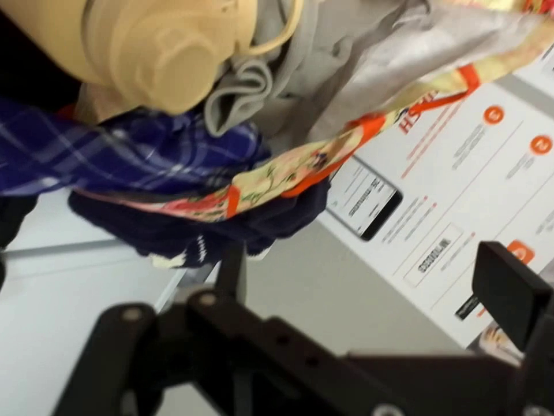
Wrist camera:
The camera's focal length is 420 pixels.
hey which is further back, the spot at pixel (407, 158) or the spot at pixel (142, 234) The spot at pixel (407, 158)
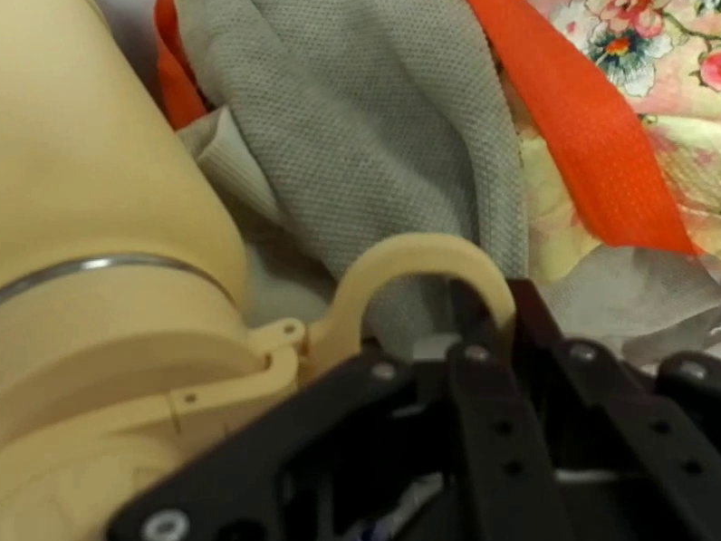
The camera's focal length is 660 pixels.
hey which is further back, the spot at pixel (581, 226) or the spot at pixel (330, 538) The spot at pixel (581, 226)
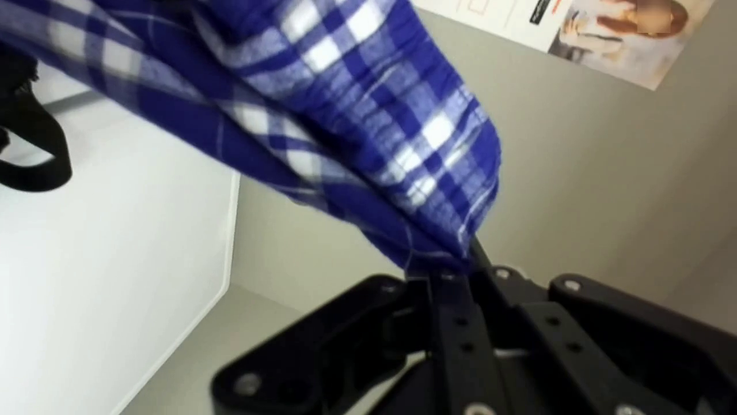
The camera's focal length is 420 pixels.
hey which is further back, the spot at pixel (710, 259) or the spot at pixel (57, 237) The spot at pixel (710, 259)
